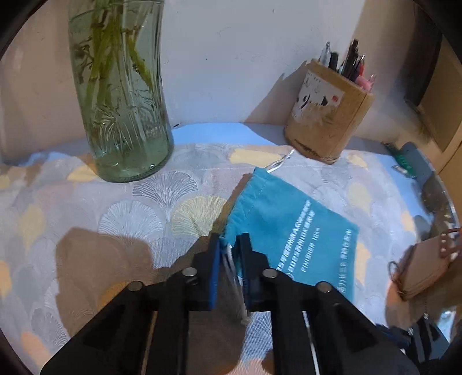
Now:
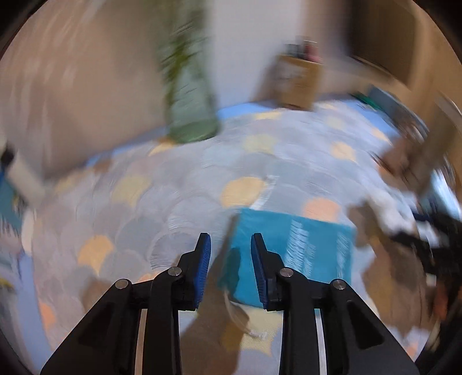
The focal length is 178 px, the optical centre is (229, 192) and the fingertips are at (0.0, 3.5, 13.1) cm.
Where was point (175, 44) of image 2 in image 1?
[101, 7]
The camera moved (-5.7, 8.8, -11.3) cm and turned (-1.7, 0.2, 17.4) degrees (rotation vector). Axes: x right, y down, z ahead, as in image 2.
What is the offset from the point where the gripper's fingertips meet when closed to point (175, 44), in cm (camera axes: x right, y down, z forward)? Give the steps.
In image 1: (101, 7)
Lens distortion: too large to triangulate
Depth ≈ 15.7 cm
Right of the camera ≈ -6.7 cm
Down from the camera ≈ -18.6 cm
Offset = (right, down, depth) − fingertips = (-6.7, -18.6, 15.7) − (0.0, 3.5, 13.1) = (-6.7, -22.1, 2.6) cm
Between the fingers? no
